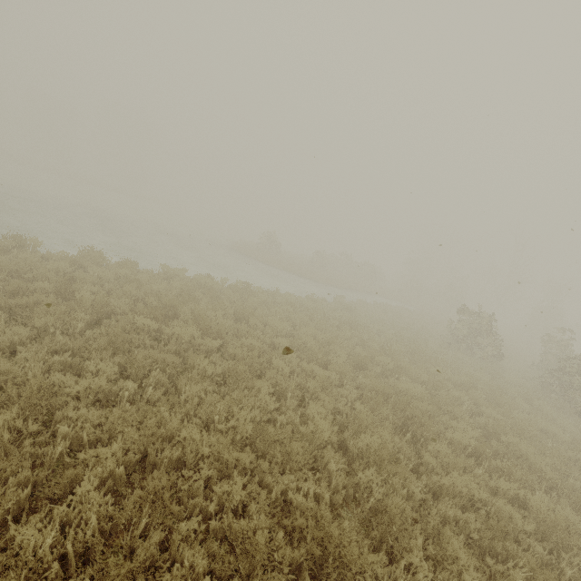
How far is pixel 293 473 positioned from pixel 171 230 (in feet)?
94.4

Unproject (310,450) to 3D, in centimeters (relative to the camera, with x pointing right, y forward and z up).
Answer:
(33, 470, -259)

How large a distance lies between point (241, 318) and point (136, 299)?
11.2 feet

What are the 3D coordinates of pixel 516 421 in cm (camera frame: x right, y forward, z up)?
(663, 850, -384)

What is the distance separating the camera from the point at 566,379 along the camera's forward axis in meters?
12.3

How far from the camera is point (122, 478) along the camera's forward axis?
365cm

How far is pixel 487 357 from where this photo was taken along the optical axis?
15891mm

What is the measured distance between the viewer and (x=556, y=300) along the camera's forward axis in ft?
107

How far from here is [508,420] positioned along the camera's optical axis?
841cm

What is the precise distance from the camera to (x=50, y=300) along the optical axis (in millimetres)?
6469

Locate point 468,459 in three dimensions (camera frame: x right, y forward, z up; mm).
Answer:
(3989, 6496, -3786)

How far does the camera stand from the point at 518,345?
83.4 feet

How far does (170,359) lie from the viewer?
6008 millimetres

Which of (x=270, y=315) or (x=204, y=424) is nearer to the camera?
(x=204, y=424)

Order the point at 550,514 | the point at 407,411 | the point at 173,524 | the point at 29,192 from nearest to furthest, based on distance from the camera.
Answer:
the point at 173,524
the point at 550,514
the point at 407,411
the point at 29,192

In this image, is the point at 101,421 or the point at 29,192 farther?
the point at 29,192

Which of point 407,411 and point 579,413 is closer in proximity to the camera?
point 407,411

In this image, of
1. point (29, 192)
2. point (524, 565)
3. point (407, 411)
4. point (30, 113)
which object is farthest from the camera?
point (30, 113)

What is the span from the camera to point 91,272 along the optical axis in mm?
9570
